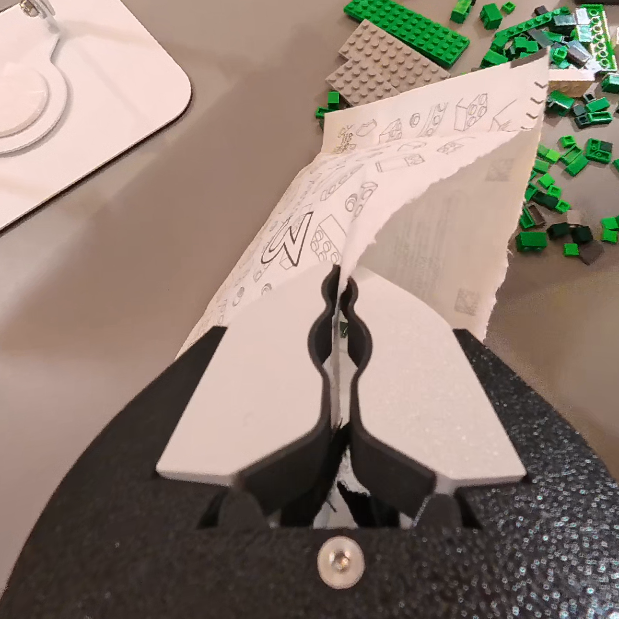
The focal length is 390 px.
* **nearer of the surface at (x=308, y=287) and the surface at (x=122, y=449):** the surface at (x=122, y=449)
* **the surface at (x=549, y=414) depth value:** 7.2 centimetres
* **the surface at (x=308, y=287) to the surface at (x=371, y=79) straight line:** 23.2 centimetres
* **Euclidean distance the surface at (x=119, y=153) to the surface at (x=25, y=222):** 7.6 centimetres
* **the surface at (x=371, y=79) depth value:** 27.0 centimetres
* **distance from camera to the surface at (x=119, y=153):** 27.6 centimetres
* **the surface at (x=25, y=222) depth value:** 27.1 centimetres
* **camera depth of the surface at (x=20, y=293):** 25.9 centimetres
